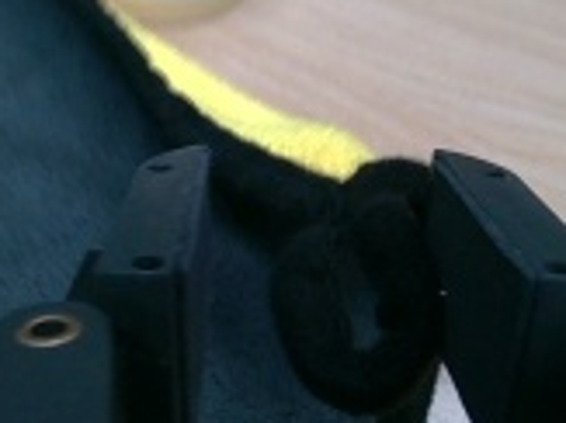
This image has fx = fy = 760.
(1) Let me know the depth of the surface at (15, 5). Measure in centimetres. Return JSON.
Solution: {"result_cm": 20}
(2) Depth-wise, which is further back, the surface at (508, 36) or the surface at (289, 289)? Return JSON.
Solution: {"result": "surface at (508, 36)"}
(3) Which is further off, the surface at (515, 268) or the surface at (345, 36)? Return JSON.
Solution: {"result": "surface at (345, 36)"}
(4) Between the surface at (508, 36) and the surface at (324, 247), what's the distance (centimetres)? Return JSON.
Solution: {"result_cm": 16}
(5) Of the two, the surface at (81, 123) and the surface at (324, 247), which is closest to the camera? Return JSON.
Solution: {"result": "surface at (324, 247)"}
